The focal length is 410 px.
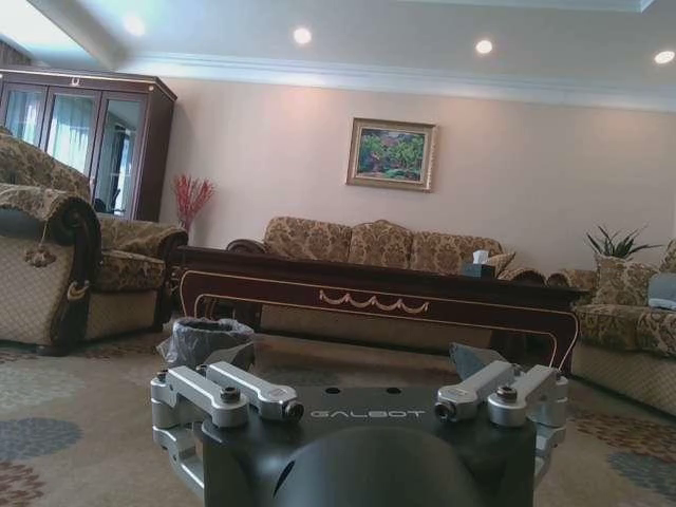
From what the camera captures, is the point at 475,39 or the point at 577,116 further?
the point at 577,116

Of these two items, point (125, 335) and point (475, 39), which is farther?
point (475, 39)

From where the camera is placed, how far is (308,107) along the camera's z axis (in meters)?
3.984

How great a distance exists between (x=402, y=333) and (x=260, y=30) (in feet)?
9.230

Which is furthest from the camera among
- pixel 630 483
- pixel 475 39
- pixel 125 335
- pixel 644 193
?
pixel 644 193

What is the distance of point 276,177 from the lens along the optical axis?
3.955 metres

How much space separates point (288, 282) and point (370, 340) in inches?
51.21

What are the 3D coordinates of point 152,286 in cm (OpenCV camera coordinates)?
(-98.6, 16.8, 226.0)

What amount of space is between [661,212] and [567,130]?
110.2cm

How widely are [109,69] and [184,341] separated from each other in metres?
4.116

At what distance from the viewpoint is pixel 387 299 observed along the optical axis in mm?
1708

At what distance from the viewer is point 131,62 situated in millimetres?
4161

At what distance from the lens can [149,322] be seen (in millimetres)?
2371

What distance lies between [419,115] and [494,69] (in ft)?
2.551

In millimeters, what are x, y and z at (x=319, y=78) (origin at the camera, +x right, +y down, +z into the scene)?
(-127, -1722, 3998)

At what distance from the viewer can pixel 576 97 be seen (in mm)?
3807

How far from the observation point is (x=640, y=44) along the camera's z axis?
320.4 centimetres

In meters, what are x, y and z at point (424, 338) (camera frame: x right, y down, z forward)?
(0.625, 0.564, 2.830)

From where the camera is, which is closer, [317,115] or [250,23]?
[250,23]

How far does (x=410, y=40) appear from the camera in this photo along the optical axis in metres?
3.482

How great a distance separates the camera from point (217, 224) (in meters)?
3.962

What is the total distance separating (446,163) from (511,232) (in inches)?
34.38

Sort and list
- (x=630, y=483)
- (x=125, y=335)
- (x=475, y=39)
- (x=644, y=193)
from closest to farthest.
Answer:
(x=630, y=483), (x=125, y=335), (x=475, y=39), (x=644, y=193)
